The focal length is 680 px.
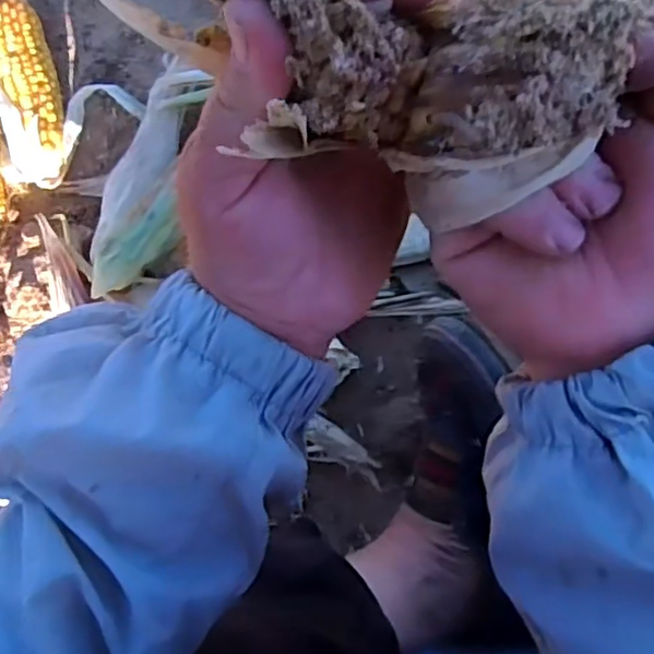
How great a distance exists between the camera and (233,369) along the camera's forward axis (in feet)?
0.725

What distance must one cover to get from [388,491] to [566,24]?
413mm

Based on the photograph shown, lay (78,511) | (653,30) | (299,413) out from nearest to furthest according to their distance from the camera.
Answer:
(653,30) → (78,511) → (299,413)

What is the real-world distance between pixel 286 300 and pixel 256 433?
0.142 feet

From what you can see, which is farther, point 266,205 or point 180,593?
point 180,593

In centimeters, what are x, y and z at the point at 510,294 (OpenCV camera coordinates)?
(5.2, -1.0, 21.3)

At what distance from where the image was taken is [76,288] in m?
0.518

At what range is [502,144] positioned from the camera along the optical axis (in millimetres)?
182

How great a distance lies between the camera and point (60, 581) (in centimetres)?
20.2

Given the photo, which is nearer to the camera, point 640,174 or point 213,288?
point 640,174

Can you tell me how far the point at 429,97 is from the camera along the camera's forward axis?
190 mm

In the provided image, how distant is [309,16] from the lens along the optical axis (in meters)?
0.168

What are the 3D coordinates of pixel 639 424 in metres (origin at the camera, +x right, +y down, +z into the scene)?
(0.087, 0.028, 0.211)

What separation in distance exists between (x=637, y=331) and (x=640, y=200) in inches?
1.45

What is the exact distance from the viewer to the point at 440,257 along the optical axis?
0.713ft

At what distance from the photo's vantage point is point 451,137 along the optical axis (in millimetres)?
188

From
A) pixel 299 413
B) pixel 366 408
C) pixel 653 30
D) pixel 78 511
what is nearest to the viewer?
pixel 653 30

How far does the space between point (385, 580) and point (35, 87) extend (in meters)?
0.465

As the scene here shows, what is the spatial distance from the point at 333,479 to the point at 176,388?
1.144ft

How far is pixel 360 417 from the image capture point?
21.34 inches

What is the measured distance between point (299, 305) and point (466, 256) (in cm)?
5.3

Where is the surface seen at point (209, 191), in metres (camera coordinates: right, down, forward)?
(-0.036, -0.040, 0.199)

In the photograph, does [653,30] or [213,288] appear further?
[213,288]
